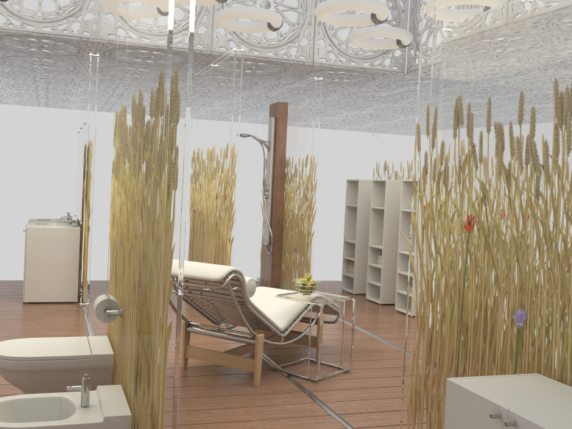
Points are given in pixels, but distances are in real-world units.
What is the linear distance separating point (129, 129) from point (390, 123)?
5.74 m

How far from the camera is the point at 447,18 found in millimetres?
2823

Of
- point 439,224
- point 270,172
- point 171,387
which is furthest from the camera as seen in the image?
point 270,172

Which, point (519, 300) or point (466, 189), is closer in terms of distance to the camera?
point (519, 300)

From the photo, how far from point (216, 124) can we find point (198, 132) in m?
0.85

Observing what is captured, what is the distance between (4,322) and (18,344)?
2.63 m

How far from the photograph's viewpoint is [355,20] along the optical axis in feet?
21.6

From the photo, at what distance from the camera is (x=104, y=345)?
11.3ft

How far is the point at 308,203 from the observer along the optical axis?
296 inches

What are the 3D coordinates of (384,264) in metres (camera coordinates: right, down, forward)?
(1.15, 0.58, 7.72)

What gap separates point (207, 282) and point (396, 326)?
9.29 feet

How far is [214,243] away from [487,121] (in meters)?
4.27

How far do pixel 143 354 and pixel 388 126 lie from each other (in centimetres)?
648

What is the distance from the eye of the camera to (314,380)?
4.49 m

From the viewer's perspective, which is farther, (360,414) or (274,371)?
(274,371)

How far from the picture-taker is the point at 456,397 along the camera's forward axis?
2.09m

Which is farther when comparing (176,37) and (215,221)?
(215,221)

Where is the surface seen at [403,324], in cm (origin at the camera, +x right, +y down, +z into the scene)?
(118, 111, 666)

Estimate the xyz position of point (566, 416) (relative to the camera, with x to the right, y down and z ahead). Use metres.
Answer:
(0.76, 0.55, 1.83)

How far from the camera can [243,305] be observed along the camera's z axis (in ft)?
14.0

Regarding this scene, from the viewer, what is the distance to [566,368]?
215 cm

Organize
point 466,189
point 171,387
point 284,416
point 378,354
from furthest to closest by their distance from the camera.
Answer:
1. point 378,354
2. point 284,416
3. point 466,189
4. point 171,387

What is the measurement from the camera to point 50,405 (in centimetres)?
280
